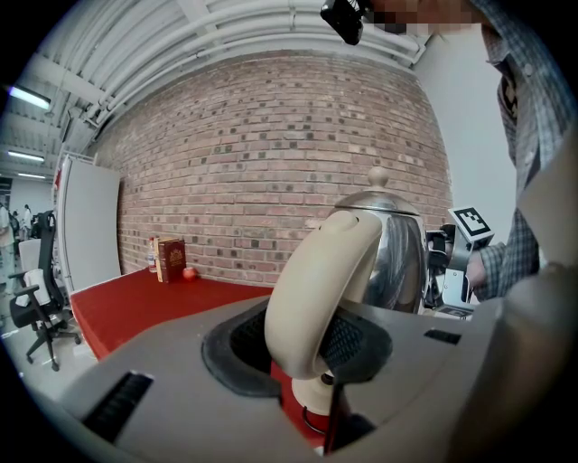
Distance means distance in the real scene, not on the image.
Measured point to point, the spot at pixel (301,210) and the spot at pixel (219,233) are 448 millimetres apart.
Relative to the camera, the spot at pixel (301,210) sits at a depth of 658 millimetres.
The spot at pixel (286,170) sits 651 millimetres from the camera.
